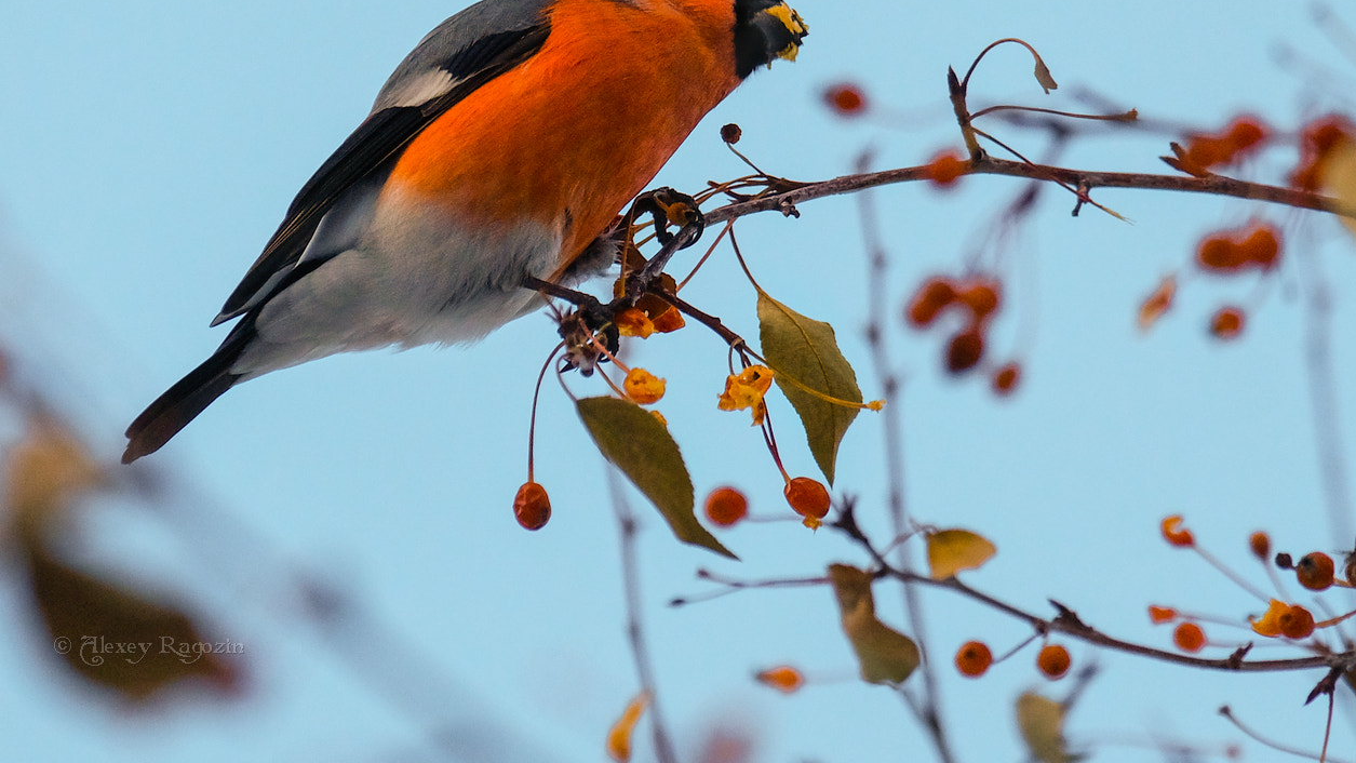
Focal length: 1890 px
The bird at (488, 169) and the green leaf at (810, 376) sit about 0.111 meters from each other.
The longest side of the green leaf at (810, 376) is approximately 0.032 meters.
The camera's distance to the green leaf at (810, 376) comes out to 0.303 meters.
